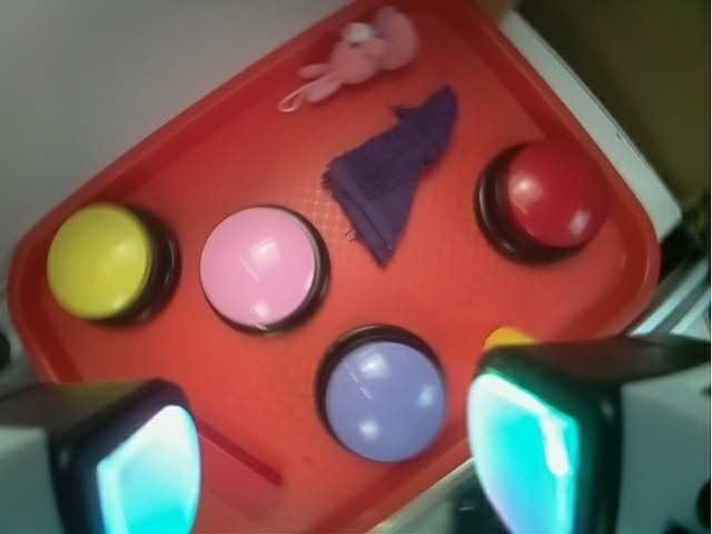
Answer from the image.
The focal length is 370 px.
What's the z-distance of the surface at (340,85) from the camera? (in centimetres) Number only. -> 26.4
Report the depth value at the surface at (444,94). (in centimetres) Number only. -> 24.5
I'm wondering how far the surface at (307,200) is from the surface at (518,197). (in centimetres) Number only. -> 14.1
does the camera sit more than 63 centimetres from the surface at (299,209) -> No.
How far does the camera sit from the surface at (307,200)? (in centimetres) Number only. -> 26.5
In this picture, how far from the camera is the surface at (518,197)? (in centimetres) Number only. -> 22.9
